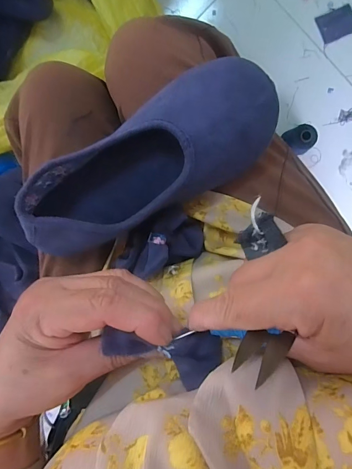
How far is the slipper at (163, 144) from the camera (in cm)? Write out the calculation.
Opposite edges: (30, 242), (273, 84)
True size parallel to the image plane ≈ 25.0 cm
Apparent size = √((273 − 30)² + (242 − 84)²) = 290 px
Focal length ≈ 330 px
Distance from the camera = focal length × true size / apparent size = 330 × 25.0 / 290 = 28.4 cm
